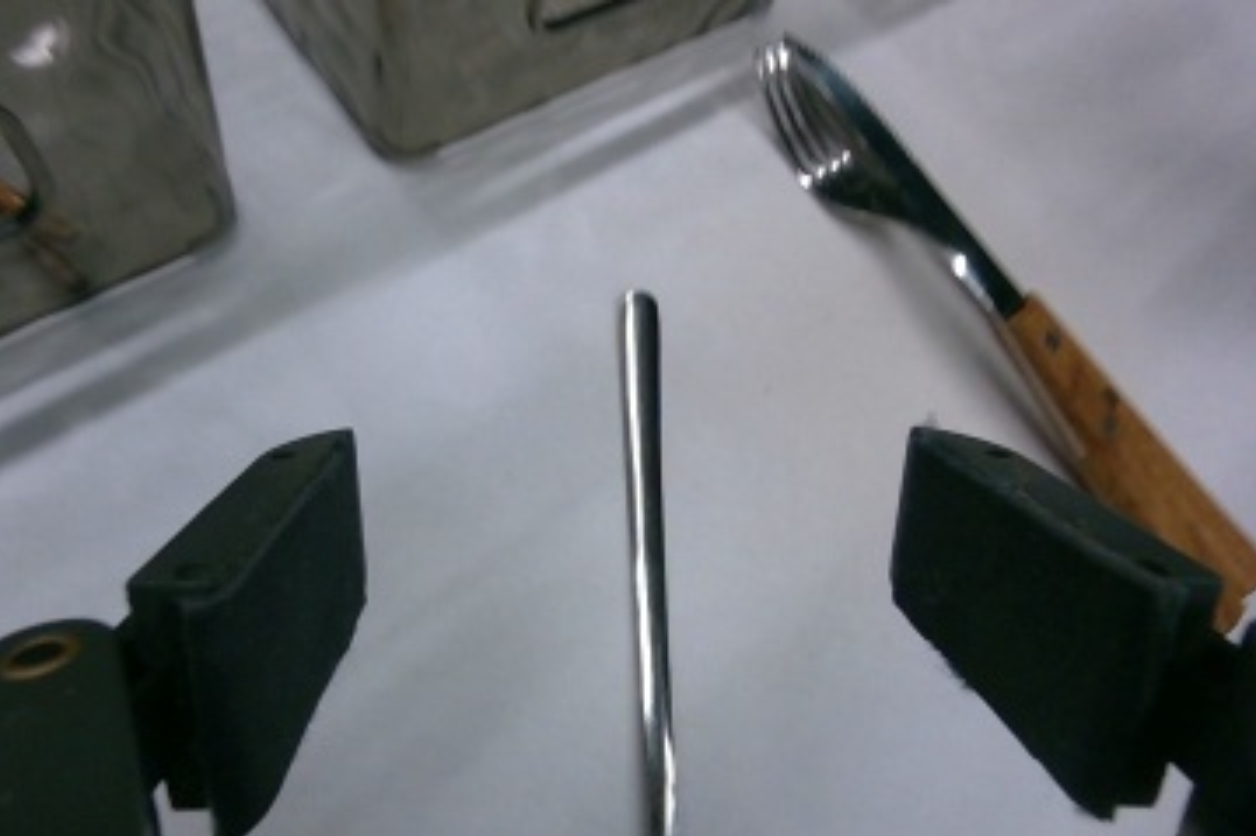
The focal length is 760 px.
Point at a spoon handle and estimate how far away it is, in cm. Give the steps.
Pixel: (1135, 473)
Opposite edges: (1005, 323), (1240, 596)
Span in the image = √((1240 − 1005)² + (596 − 323)²) = 360 px
Physical span ≈ 9.3 cm
Depth = focal length × physical span / span in the image = 760 × 9.3 / 360 = 19.6 cm
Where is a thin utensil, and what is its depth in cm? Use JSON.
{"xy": [638, 306], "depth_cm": 19.6}
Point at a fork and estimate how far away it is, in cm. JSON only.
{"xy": [862, 173], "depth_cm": 22.8}
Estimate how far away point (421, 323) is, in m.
0.179
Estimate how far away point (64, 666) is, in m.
0.060
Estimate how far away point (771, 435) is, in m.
0.192
